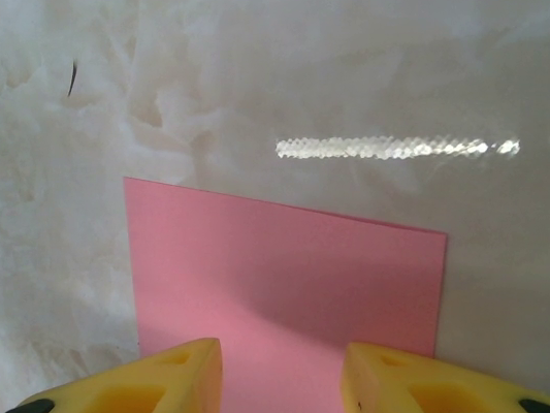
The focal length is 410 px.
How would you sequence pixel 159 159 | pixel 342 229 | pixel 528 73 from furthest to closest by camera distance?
pixel 159 159 > pixel 342 229 > pixel 528 73

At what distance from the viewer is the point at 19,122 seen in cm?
15.5

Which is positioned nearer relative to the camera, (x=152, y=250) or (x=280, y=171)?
(x=280, y=171)

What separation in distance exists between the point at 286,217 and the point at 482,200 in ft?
0.136

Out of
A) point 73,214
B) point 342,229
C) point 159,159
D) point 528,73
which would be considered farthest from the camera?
point 73,214

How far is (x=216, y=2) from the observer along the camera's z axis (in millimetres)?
92

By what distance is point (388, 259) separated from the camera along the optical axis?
0.081m

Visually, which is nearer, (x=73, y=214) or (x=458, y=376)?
(x=458, y=376)

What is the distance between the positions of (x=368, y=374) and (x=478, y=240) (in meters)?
0.032

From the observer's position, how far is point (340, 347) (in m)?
0.092

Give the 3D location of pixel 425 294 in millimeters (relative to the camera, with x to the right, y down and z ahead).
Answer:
(29, 17, 78)

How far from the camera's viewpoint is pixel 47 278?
16.9 cm

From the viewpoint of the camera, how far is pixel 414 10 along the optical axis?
2.71 inches

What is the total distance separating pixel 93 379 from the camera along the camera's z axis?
0.072 meters

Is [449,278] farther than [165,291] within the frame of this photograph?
No

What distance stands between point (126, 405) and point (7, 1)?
144 millimetres

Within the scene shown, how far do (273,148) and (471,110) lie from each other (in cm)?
4.1

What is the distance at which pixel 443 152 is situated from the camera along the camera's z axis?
71 mm

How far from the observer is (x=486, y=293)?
7.2cm

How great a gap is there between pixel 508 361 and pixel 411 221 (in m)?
0.031

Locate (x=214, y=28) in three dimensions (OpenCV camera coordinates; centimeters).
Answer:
(-1.4, -4.1, 9.4)

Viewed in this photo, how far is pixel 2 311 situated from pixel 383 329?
20.1 centimetres

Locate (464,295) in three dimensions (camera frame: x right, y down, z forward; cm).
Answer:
(3.5, 1.7, 7.4)
